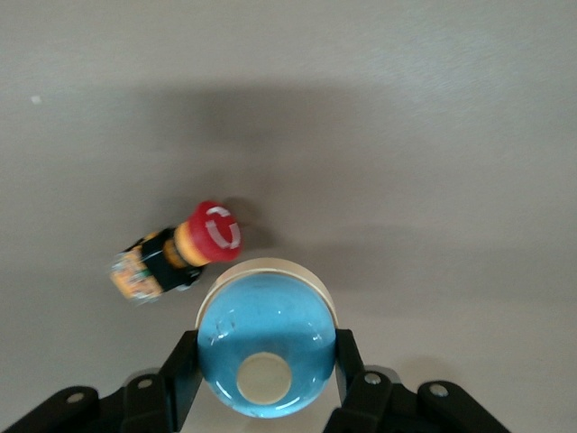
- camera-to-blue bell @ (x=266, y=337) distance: 5 inches.
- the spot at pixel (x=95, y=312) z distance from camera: 10 inches.
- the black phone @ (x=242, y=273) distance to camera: Can't see any black phone.
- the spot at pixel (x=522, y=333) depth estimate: 9 inches.
